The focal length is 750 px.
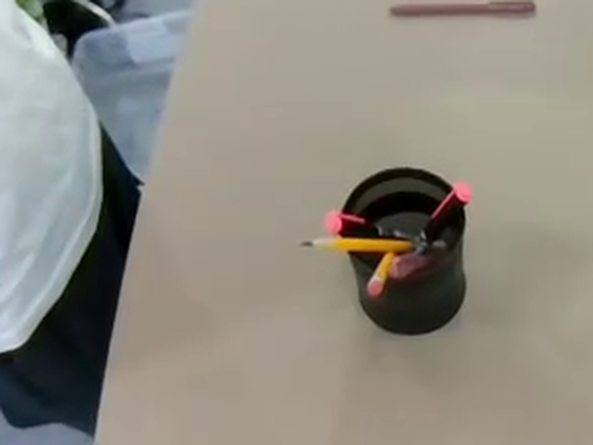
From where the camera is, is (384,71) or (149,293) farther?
(384,71)

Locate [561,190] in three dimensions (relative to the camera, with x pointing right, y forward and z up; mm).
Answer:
(214, 582, 28)

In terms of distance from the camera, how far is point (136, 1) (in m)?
2.254

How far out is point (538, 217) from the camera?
0.575 metres

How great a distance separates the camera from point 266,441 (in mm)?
530

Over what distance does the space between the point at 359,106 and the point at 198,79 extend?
166 millimetres

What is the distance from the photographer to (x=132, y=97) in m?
1.990

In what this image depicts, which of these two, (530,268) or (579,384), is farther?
(530,268)

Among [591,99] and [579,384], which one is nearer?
[579,384]

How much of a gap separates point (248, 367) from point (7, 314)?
27.4cm

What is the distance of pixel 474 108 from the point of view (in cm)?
64.1

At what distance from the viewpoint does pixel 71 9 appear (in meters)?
2.186

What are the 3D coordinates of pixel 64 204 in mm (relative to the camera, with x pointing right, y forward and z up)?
(-230, 719, 20)

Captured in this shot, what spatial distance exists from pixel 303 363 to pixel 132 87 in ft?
5.244

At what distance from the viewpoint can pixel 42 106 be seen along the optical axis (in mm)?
669

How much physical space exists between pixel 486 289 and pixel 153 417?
27.5cm

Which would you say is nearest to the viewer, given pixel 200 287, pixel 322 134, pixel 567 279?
pixel 567 279

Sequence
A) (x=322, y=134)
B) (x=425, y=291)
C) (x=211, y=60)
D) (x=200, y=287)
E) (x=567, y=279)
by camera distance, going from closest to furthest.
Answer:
(x=425, y=291)
(x=567, y=279)
(x=200, y=287)
(x=322, y=134)
(x=211, y=60)

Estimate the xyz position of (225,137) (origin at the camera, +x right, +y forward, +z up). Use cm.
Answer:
(-6.6, 67.9, 7.7)

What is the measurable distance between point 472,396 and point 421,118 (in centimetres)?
25.3

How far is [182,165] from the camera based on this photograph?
2.208 feet

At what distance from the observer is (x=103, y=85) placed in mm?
2024

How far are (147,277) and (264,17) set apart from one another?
0.296 meters
